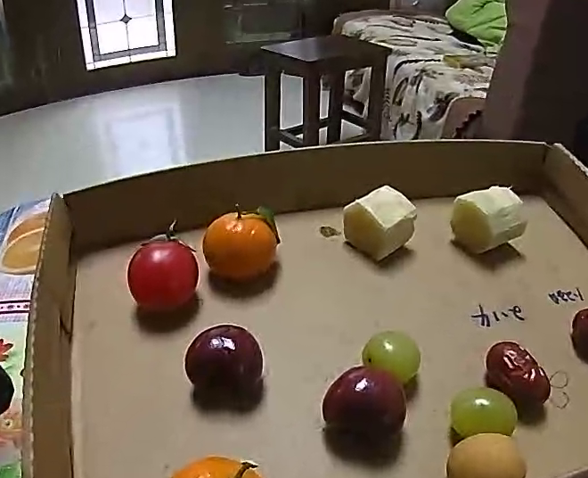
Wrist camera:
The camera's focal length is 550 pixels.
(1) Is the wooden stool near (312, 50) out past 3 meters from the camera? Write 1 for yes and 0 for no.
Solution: 0
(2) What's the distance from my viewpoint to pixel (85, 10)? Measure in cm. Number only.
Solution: 270.4
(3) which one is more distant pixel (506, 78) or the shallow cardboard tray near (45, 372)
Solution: pixel (506, 78)
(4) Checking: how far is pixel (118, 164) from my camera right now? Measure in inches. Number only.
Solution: 88.2
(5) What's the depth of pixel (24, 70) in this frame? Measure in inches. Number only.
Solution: 109.7
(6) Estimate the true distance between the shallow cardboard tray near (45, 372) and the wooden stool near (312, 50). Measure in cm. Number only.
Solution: 172.8
